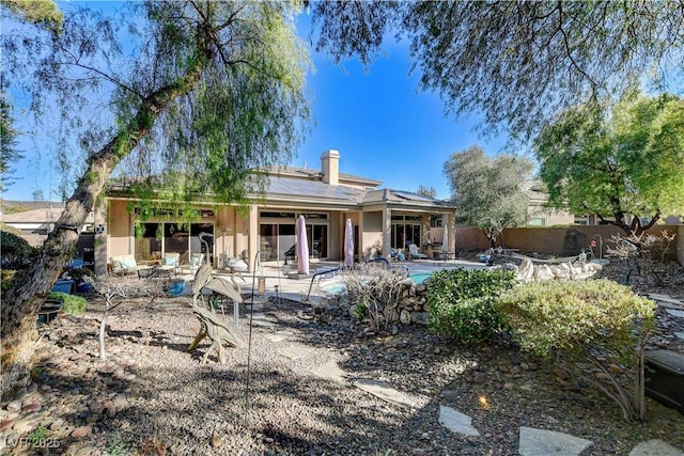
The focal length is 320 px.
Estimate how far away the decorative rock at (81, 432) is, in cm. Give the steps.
Edges: (70, 435), (92, 428)
Real size ~ 19.8 cm
Size in the image = sqrt((92 - 70)**2 + (435 - 428)**2) = 23 px
Distance = focal length * real size / size in the image = 320 * 19.8 / 23 = 275.5 cm
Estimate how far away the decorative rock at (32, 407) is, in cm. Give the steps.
Edges: (21, 409), (41, 406)
Real size ~ 19.0 cm
Size in the image = sqrt((41 - 21)**2 + (409 - 406)**2) = 20 px
Distance = focal length * real size / size in the image = 320 * 19.0 / 20 = 304.0 cm
